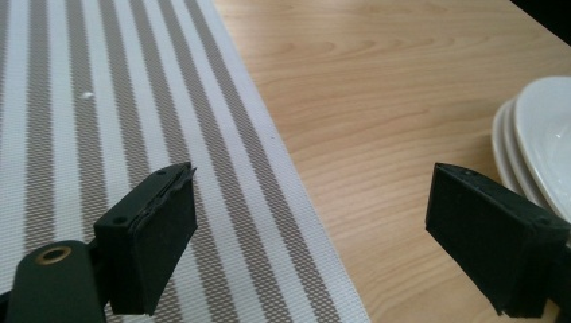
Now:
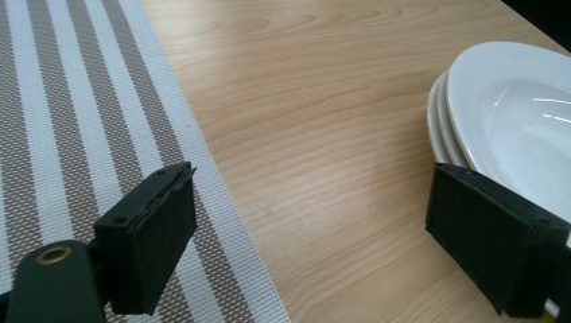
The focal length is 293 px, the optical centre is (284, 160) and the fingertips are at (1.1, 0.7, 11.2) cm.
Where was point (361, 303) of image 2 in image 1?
[431, 311]
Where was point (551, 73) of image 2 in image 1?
out of view
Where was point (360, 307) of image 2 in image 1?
[429, 315]
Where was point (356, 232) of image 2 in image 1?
[422, 245]
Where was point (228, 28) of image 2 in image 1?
[300, 50]
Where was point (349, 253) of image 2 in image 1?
[417, 264]
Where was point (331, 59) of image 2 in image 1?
[392, 84]
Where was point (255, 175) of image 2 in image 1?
[331, 186]
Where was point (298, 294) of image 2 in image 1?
[375, 296]
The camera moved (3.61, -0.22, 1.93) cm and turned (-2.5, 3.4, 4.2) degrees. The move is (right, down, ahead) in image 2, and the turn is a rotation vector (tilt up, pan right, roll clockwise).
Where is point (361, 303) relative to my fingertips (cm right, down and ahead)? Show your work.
Same point in image 1: (431, 311)
Lens distortion: small
Corrected for the turn = (431, 311) rotated by (2.5, -3.4, -4.2) degrees = (417, 281)
Shift in x = 417 - 361 = 56 px
Pixels from centre = 417 - 284 = 133 px
Depth = (focal length · move right - pixels from centre · move ahead) / shift = (293 · 3.61 - 133 · 1.93) / 56 = (1057.73 - 256.69) / 56 = 801.04 / 56 = 14.3 cm
Right of the camera = (x - centre x) · depth / focal length = (361 - 284) · 14.3 / 293 = 3.8 cm
Down from the camera = (y - centre y) · depth / focal length = (303 - 160) · 14.3 / 293 = 7.0 cm
From the fingertips = (right, down, depth) - fingertips = (3.8, 7.0, 14.3) - (1.1, 0.7, 11.2) = (2.7, 6.3, 3.1) cm
Would the fingertips close on that exact spot? no
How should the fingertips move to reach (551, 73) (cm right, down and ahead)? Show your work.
Same point in image 1: out of view, so can't triangulate
Depth by eye ≈ 21.2 cm
Right of the camera ≈ 19.6 cm
Down from the camera ≈ -6.4 cm
From the fingertips = (right, down, depth) - fingertips = (19.6, -6.4, 21.2) - (1.1, 0.7, 11.2) = (18.5, -7.1, 10.0) cm
Would the fingertips close on that exact spot? no
